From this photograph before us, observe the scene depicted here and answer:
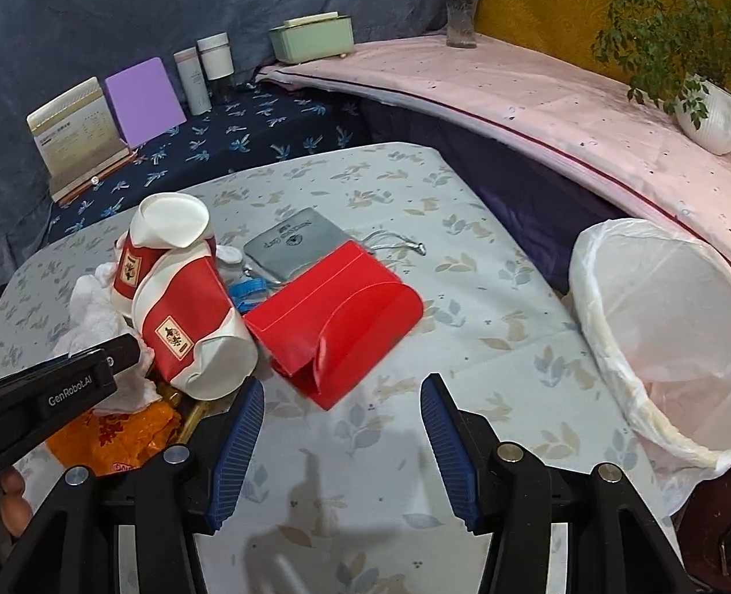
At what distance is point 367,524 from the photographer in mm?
156

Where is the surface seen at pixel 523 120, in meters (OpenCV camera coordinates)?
(0.206, -0.224, 0.385)

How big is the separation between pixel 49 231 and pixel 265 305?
2.051 ft

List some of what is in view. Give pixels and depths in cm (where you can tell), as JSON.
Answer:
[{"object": "red paper bag", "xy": [340, 318], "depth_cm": 19.7}, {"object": "leaf-print table", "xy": [455, 277], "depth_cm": 26.4}, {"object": "white liner", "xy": [673, 335]}, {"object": "pink ledge", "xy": [570, 110], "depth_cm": 44.3}, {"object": "grey pouch", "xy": [294, 243], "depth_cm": 30.1}]

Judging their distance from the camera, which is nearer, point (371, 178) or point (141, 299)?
point (141, 299)

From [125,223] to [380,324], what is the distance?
0.38 m

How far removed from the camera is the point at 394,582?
133 mm

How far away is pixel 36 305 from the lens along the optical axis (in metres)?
0.30

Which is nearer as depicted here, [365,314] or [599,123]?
[365,314]

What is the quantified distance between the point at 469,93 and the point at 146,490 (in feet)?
1.81

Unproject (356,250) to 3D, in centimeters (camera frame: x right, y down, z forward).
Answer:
(-0.5, -3.0, 22.9)

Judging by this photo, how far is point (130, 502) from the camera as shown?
58mm

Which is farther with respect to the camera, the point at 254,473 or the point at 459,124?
the point at 459,124

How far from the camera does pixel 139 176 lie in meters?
0.55

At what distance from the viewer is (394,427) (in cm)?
19.1

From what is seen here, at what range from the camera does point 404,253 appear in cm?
28.8

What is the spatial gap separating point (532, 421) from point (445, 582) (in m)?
0.10

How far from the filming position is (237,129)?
0.64 m
